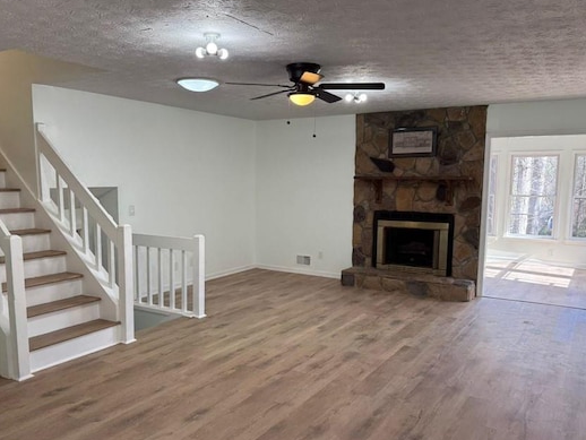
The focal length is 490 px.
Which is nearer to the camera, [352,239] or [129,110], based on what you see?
[129,110]

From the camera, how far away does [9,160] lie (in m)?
4.95

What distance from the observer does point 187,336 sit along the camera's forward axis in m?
4.48

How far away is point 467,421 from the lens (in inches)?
119

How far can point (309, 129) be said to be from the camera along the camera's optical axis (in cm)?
742

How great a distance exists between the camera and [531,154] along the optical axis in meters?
9.38

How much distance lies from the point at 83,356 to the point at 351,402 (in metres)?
2.22

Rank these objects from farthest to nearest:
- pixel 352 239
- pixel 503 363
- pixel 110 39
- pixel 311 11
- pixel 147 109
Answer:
pixel 352 239, pixel 147 109, pixel 503 363, pixel 110 39, pixel 311 11

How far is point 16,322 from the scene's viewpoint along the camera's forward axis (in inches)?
132

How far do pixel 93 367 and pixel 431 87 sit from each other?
158 inches

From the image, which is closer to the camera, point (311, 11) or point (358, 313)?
point (311, 11)

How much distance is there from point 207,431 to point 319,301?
3231mm

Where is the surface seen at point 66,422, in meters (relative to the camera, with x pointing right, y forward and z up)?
(-1.38, 2.86, -1.23)

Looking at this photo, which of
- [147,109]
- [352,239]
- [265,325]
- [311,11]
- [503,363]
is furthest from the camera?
[352,239]

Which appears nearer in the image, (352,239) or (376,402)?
(376,402)

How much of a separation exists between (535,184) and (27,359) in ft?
29.6

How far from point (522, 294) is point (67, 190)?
5.78 m

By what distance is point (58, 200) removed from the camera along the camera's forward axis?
4756mm

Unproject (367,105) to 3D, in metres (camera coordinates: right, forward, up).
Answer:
(0.92, 6.16, 1.42)

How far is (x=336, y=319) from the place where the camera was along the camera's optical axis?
5.17m

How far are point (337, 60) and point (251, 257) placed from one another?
4.73 meters

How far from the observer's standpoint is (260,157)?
791 cm

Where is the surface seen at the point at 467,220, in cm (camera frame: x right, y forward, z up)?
(223, 635, 0)
